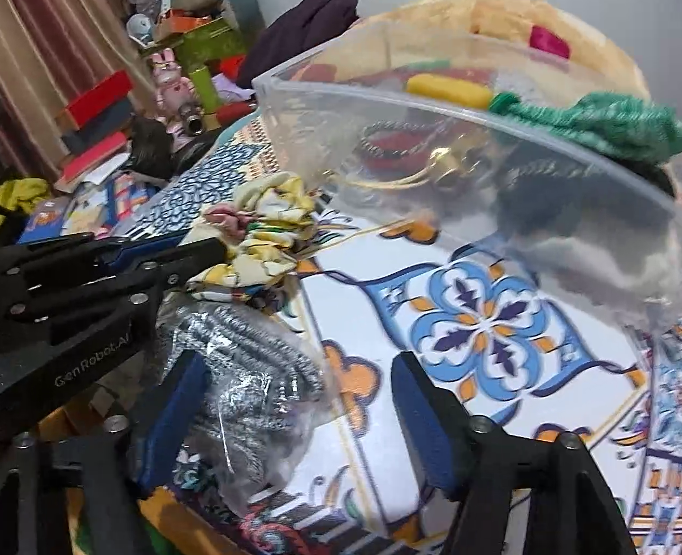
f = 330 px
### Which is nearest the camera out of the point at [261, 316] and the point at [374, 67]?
The point at [261, 316].

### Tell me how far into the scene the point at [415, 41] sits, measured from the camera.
Approx. 22.1 centimeters.

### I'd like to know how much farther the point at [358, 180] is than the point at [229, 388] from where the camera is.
Approx. 7.2 centimeters.

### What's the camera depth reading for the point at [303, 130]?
Approx. 16.4 centimeters.

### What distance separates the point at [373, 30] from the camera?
Approx. 20.9 centimeters.

